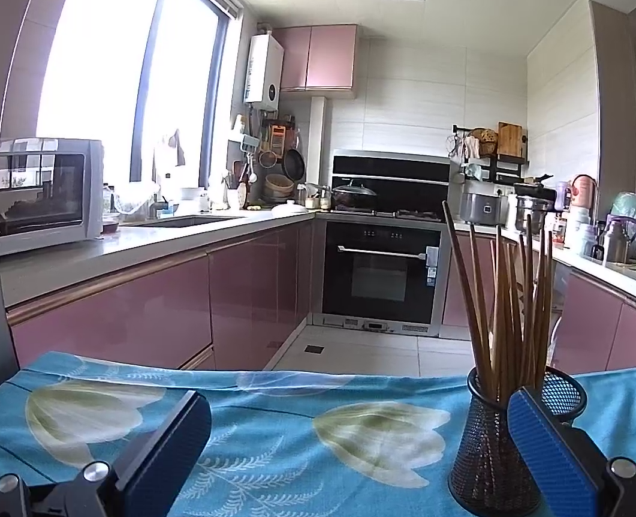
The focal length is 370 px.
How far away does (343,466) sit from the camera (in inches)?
10.47

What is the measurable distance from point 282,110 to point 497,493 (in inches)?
122.49

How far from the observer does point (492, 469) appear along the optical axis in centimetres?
19.8

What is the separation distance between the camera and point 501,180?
261.8 centimetres

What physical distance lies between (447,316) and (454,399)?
2.159 metres

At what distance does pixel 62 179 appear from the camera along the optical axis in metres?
0.691

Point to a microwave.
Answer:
[46, 194]

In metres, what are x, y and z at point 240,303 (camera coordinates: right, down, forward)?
(-0.307, 0.173, 1.418)

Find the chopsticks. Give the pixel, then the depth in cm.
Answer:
[505,308], 22.6 cm

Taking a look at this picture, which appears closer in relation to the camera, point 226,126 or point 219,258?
point 219,258

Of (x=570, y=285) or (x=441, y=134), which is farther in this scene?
(x=441, y=134)

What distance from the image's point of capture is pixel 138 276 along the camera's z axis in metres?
0.796

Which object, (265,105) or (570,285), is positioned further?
(265,105)

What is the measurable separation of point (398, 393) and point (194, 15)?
2.407m

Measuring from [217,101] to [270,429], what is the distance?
2.427 meters

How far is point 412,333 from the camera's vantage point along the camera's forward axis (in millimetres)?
2453

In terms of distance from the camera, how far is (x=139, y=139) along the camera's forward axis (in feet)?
5.375

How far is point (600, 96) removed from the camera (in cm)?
133.3

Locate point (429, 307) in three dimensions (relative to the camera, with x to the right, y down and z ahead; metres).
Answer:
(0.752, 0.327, 2.403)
